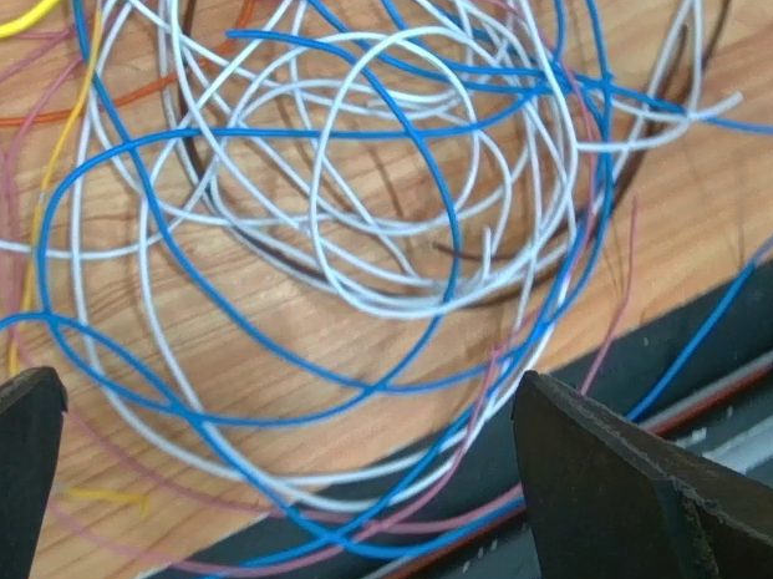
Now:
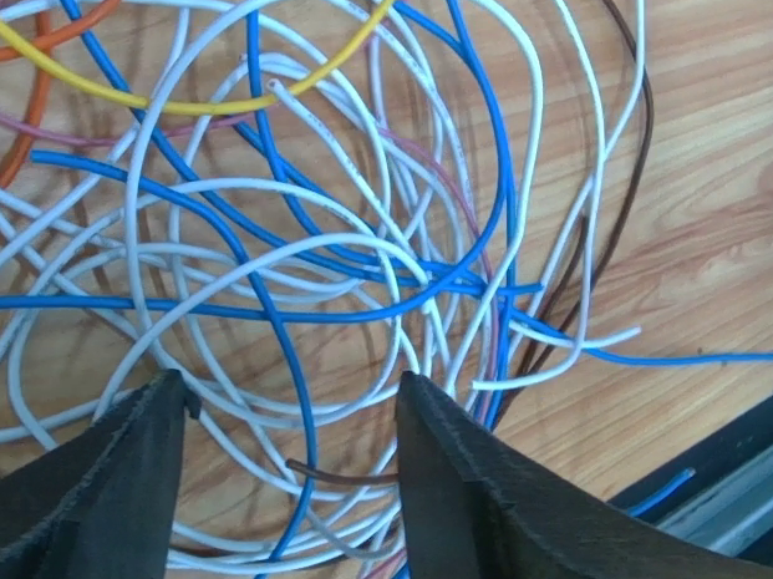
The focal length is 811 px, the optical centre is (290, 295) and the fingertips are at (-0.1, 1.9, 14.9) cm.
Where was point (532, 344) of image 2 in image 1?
[645, 118]
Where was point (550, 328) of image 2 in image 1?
[668, 103]
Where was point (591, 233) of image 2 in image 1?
[698, 22]
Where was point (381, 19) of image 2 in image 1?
out of view
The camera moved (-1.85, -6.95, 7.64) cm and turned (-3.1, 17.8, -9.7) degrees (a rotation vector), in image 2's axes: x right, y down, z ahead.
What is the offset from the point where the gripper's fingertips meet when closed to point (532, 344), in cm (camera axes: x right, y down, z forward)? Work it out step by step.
Match in image 1: (645, 118)
Lens distortion: small
Without the rotation = (645, 118) rotated by (3.1, -17.8, 9.7) degrees = (402, 126)
Disparity in y = 126 - 344 = -218 px
Pixels from centre = 126 - 295 = -169 px
Depth = (focal length × move down - pixels from centre × move ahead) / disparity = (811 × (-6.95) - (-169) × 7.64) / (-218) = (-5636.45 - (-1291.16)) / (-218) = -4345.29 / (-218) = 19.9 cm
Right of the camera = (x - centre x) × depth / focal length = (532 - 290) × 19.9 / 811 = 5.9 cm
Down from the camera = (y - centre y) × depth / focal length = (344 - 295) × 19.9 / 811 = 1.2 cm
From the fingertips = (right, down, depth) - fingertips = (5.9, 1.2, 19.9) - (-0.1, 1.9, 14.9) = (6.0, -0.7, 5.0) cm
Between the fingers? no
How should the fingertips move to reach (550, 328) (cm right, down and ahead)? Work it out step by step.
Match in image 1: (668, 103)
Lens distortion: small
Without the rotation = (668, 103) rotated by (3.1, -17.8, 9.7) degrees = (423, 117)
Disparity in y = 117 - 328 = -211 px
Pixels from centre = 117 - 295 = -178 px
Depth = (focal length × move down - pixels from centre × move ahead) / disparity = (811 × (-6.95) - (-178) × 7.64) / (-211) = (-5636.45 - (-1359.92)) / (-211) = -4276.53 / (-211) = 20.3 cm
Right of the camera = (x - centre x) × depth / focal length = (550 - 290) × 20.3 / 811 = 6.5 cm
Down from the camera = (y - centre y) × depth / focal length = (328 - 295) × 20.3 / 811 = 0.8 cm
From the fingertips = (right, down, depth) - fingertips = (6.5, 0.8, 20.3) - (-0.1, 1.9, 14.9) = (6.6, -1.1, 5.4) cm
Between the fingers? no
